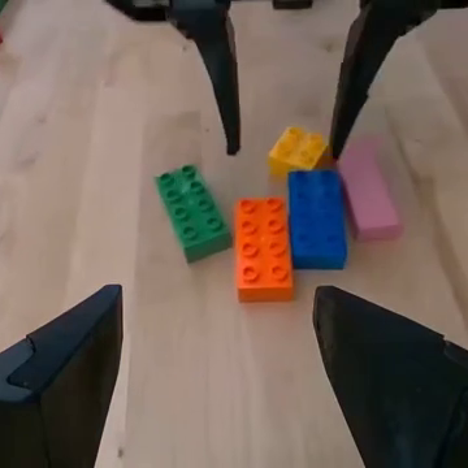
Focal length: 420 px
### If the pink block seen at (375, 216) is going to bump into the green brick seen at (198, 222) by moving sideways, it has to move which way in the picture, right or left?
Left.

### Passing an item from the spot of the pink block seen at (375, 216) to the spot of the green brick seen at (198, 222), which image direction does it move: right or left?
Left.

